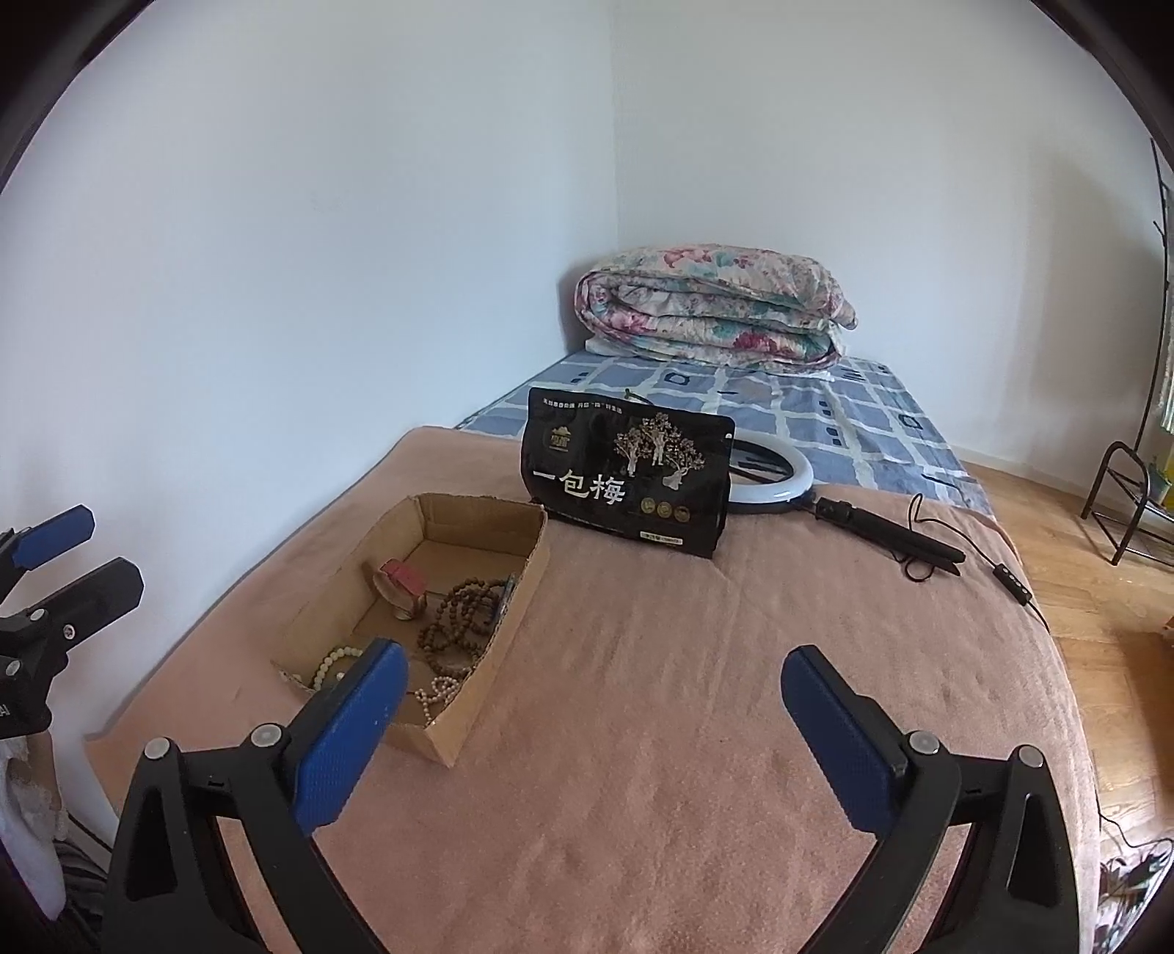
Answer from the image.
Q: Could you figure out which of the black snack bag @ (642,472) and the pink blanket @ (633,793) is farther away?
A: The black snack bag
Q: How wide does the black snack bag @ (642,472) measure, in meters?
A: 0.144 metres
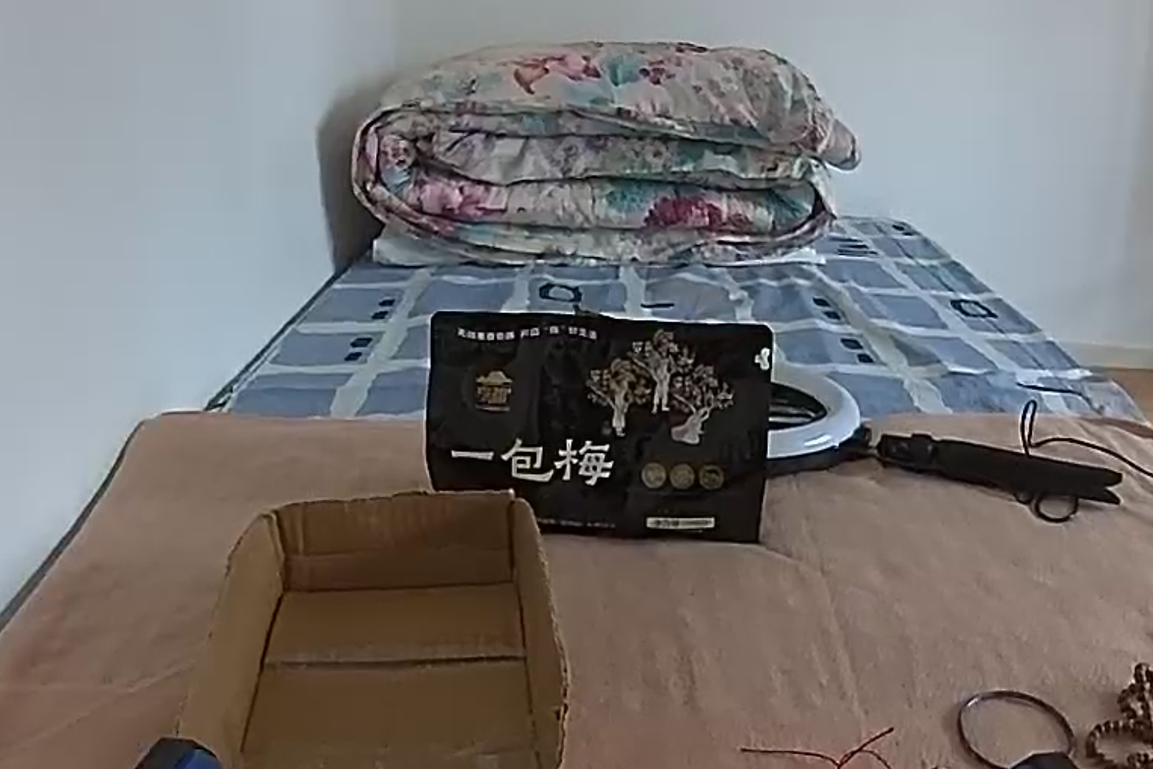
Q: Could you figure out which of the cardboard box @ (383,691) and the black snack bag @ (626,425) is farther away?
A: The black snack bag
